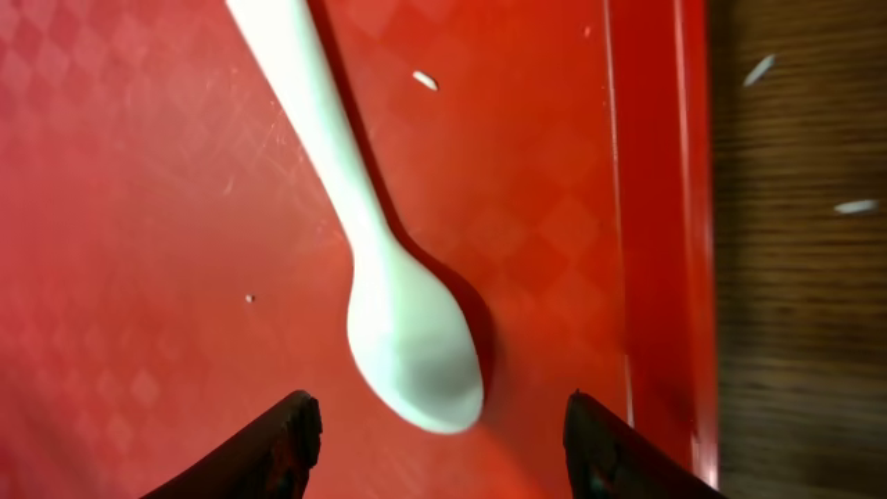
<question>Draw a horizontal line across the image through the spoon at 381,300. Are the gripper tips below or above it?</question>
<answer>below</answer>
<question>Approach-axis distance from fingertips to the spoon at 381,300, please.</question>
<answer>3.1 cm</answer>
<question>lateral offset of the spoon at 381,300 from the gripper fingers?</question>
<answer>left 1.5 cm</answer>
